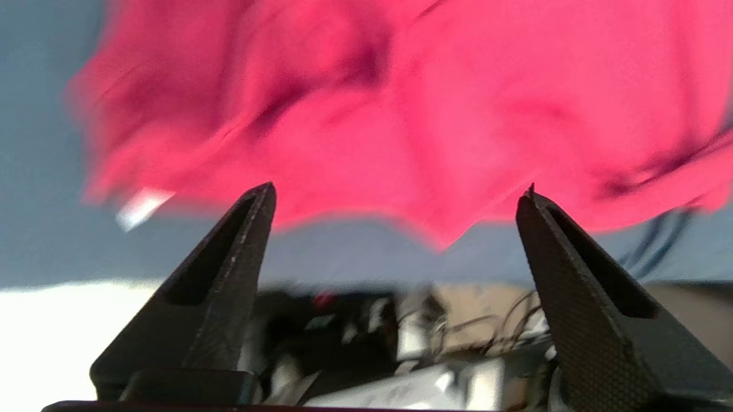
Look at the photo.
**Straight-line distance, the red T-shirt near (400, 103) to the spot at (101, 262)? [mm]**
192 mm or so.

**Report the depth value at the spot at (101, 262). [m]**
0.205 m.

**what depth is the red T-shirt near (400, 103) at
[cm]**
Close to 21.9 cm.

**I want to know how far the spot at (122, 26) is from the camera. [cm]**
Close to 15.9 cm.

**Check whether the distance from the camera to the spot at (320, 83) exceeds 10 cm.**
yes

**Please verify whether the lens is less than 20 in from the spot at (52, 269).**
yes

